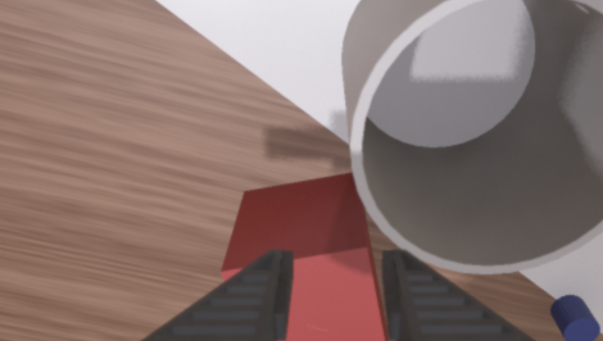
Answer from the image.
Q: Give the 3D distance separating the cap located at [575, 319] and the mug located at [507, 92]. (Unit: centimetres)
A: 12.2 centimetres
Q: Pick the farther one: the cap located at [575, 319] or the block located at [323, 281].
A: The cap
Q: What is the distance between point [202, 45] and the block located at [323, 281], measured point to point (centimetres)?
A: 10.9 centimetres
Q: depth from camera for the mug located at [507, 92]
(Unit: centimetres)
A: 22.9 centimetres
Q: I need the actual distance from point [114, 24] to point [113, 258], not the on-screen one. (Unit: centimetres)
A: 11.5 centimetres
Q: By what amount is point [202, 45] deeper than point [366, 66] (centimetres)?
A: 8.5 centimetres
